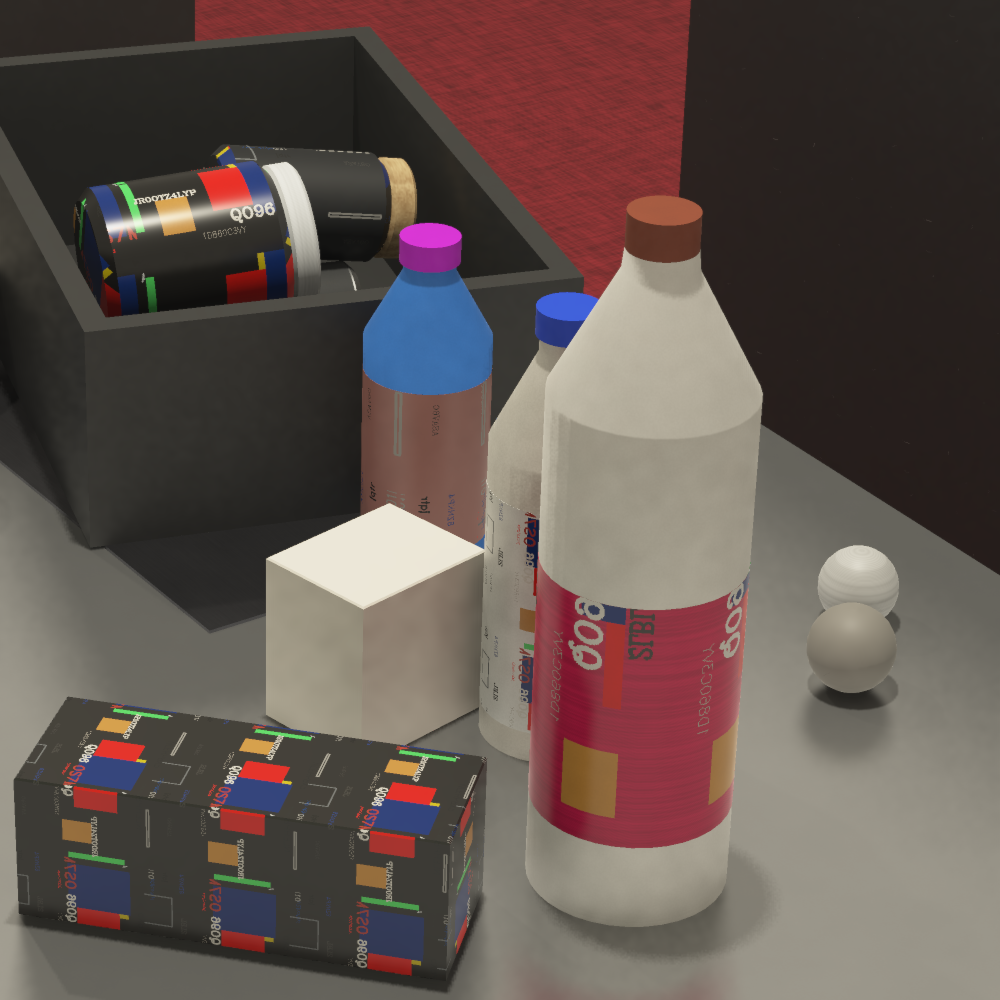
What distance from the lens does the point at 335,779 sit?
142.7cm

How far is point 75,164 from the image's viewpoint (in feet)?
6.681

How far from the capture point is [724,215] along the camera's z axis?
236.1 cm

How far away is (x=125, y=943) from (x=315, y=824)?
10.5cm

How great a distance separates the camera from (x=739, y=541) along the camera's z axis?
139.4 centimetres

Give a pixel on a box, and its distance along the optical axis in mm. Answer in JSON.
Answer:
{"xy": [251, 837], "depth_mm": 1408}

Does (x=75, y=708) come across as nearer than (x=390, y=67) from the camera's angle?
Yes

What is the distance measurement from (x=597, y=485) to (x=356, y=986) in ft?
0.765

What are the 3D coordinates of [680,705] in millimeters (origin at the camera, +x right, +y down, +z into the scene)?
(74, 84, 1411)

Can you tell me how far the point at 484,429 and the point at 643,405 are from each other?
13.81 inches

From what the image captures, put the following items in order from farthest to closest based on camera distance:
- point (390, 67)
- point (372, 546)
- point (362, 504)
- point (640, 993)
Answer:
point (390, 67) → point (362, 504) → point (372, 546) → point (640, 993)

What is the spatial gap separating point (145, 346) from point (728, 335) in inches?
16.48

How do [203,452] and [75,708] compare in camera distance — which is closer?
[75,708]

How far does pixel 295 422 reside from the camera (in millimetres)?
1740

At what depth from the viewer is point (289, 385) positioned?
1.729 metres

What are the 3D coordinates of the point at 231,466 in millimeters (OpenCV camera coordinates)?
(-136, -17, 1740)

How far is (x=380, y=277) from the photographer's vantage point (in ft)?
6.666

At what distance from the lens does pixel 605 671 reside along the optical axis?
1403 millimetres
